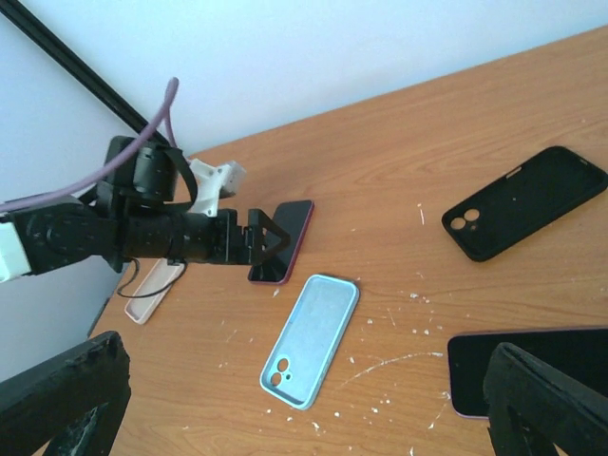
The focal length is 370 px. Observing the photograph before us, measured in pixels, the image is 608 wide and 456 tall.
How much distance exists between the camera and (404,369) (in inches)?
14.40

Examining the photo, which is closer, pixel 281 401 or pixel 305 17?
pixel 281 401

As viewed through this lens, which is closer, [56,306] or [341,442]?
[341,442]

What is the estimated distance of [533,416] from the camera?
0.08 m

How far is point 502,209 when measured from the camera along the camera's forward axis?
40.3cm

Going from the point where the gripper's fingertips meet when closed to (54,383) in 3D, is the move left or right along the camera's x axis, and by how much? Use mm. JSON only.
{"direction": "left", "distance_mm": 48}

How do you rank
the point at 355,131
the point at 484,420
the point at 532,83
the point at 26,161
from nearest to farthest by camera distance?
the point at 484,420, the point at 532,83, the point at 355,131, the point at 26,161

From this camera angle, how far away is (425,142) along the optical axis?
1.733ft

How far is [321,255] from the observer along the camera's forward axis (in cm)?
51.0

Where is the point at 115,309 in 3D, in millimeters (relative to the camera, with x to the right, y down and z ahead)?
(-361, 159, 709)

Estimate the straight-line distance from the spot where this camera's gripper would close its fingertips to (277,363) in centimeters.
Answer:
37.5

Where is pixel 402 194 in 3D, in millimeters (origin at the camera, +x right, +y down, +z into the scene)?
(132, -43, 497)

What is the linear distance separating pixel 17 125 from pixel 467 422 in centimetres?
87.0

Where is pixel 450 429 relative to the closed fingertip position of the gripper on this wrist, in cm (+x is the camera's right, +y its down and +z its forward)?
(12.5, 14.2, 22.1)

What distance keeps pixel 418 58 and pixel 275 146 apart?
0.994 feet

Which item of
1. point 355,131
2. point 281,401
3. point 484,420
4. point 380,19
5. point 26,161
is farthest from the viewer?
point 26,161

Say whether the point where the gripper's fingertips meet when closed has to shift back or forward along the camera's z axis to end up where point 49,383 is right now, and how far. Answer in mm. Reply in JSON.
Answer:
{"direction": "back", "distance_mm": 28}

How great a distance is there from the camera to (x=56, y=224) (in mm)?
316

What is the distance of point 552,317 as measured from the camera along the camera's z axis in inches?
12.73

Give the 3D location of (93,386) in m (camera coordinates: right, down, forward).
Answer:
(-0.046, 0.035, 0.081)

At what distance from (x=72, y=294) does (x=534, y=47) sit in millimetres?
928

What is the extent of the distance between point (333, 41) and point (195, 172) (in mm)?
332

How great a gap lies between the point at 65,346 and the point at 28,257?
0.54 metres

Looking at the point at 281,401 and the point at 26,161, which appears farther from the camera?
the point at 26,161

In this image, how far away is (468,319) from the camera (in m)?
0.36

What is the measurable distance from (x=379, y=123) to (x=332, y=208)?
0.572 feet

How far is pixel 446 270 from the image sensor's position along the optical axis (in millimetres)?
402
